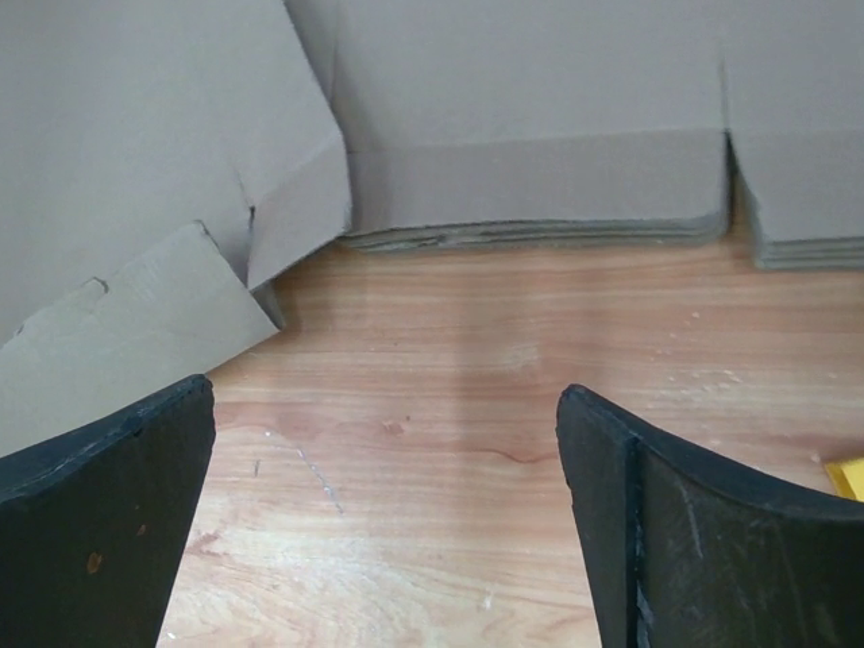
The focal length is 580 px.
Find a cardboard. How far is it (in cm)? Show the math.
Location: (529, 111)
Endpoints: (342, 124), (722, 124)
Apparent span = 722 - 342 = 380 px
True span ≈ 16.9 cm
Distance from the camera = focal length · true span / apparent span = 580 · 16.9 / 380 = 25.8 cm
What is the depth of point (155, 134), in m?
0.33
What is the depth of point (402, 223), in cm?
24.1
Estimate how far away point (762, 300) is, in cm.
24.3
